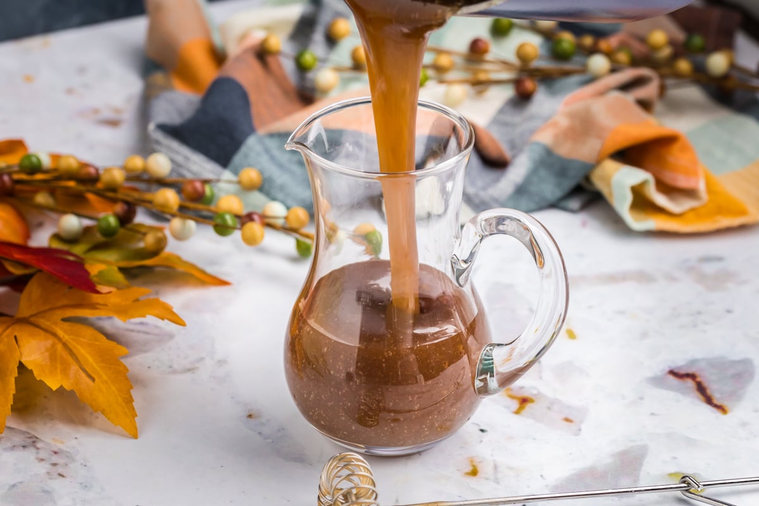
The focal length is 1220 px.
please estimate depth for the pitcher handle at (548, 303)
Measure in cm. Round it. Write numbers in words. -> Forty-six centimetres
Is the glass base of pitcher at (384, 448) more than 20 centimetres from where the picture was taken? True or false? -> True
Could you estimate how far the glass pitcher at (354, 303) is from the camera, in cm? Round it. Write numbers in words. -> Forty-six centimetres
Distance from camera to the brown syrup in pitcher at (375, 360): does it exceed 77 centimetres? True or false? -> False
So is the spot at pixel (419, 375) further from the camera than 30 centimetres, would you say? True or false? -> True
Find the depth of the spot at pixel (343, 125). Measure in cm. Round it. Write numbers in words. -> Forty-eight centimetres
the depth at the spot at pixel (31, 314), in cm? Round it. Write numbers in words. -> Fifty-two centimetres
